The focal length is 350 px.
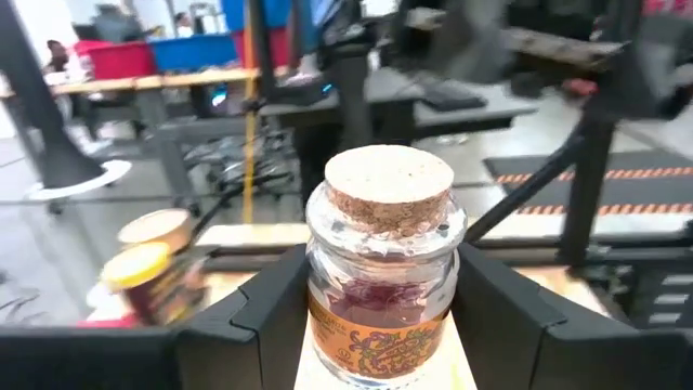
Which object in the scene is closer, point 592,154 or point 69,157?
point 592,154

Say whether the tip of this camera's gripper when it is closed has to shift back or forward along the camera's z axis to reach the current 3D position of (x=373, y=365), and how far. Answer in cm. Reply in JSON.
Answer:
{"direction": "back", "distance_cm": 2.3}

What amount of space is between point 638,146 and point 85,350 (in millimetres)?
4239

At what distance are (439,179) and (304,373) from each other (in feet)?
1.588

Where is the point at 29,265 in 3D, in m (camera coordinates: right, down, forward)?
(-2.031, 0.428, 2.203)

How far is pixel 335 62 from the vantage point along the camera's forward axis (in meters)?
0.522

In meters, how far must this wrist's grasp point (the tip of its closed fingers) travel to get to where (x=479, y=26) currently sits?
0.153

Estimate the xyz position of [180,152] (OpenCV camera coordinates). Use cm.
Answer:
(-119.0, -32.6, 245.5)

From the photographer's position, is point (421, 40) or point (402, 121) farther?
point (402, 121)

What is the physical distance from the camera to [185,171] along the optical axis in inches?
99.00

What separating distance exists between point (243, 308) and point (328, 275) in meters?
0.022

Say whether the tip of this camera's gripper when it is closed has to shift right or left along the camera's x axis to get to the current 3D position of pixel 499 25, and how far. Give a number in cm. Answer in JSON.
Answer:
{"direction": "right", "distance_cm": 7.0}

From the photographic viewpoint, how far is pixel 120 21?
11.125ft

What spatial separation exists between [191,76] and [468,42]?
222.6cm

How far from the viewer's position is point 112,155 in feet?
10.503

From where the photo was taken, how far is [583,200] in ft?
2.055

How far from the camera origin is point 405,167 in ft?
0.275

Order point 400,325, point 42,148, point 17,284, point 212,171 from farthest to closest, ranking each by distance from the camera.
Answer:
point 212,171 → point 17,284 → point 42,148 → point 400,325

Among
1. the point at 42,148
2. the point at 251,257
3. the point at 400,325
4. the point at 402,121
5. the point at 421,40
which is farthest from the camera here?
the point at 42,148

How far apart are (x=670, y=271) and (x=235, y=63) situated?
2192 millimetres

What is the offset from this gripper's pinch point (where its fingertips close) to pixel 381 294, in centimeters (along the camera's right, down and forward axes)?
(-0.3, 0.2, -3.2)

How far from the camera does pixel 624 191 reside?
248.0 cm

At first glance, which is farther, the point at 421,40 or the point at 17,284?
the point at 17,284

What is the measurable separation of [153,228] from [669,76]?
414 millimetres

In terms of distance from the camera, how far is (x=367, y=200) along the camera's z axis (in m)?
0.072

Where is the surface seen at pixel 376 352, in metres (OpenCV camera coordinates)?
(0.006, 0.037, 0.084)

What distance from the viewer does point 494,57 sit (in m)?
0.178
